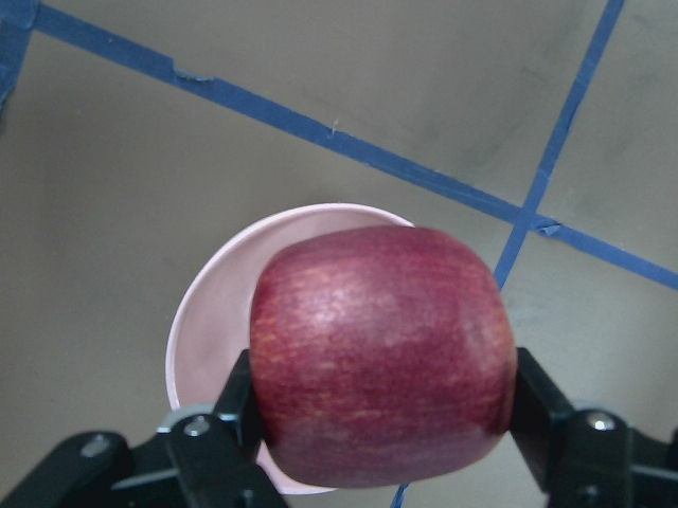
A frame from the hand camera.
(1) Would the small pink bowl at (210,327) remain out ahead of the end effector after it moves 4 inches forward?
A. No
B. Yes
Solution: A
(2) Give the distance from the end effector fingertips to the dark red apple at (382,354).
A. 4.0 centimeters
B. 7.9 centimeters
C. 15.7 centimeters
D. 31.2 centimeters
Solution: A
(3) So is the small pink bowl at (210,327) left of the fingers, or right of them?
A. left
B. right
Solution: A
